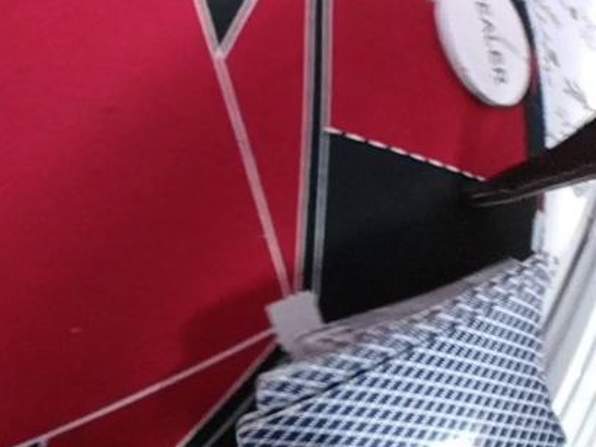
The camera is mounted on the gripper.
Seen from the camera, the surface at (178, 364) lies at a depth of ten centimetres.
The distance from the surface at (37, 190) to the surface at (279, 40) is six centimetres.
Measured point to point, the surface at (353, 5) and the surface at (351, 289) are seven centimetres apart.
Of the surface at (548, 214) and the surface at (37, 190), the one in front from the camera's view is the surface at (37, 190).
